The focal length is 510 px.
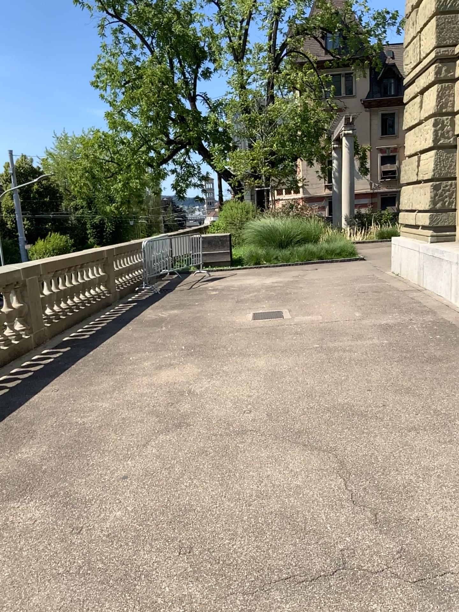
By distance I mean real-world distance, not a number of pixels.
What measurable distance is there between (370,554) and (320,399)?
5.99 feet

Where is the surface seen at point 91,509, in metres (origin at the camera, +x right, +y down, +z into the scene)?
(-0.75, 1.15, 2.80)

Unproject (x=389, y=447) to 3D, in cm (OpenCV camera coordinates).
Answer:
(99, 91, 314)

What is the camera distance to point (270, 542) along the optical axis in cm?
237

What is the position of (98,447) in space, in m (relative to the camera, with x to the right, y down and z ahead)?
(-0.90, 1.02, 3.54)

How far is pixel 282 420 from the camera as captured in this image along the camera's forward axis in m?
3.70

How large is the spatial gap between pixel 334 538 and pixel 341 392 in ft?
6.05

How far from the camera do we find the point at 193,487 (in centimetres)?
291

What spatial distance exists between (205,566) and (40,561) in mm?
791

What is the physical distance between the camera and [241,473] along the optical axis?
3.02m

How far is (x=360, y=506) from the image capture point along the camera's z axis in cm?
258

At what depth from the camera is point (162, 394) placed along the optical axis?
14.6ft

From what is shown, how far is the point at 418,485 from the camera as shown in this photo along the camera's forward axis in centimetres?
271

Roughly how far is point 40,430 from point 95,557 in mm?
1743

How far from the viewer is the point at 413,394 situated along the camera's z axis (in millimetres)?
3908

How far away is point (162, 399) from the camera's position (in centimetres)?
434
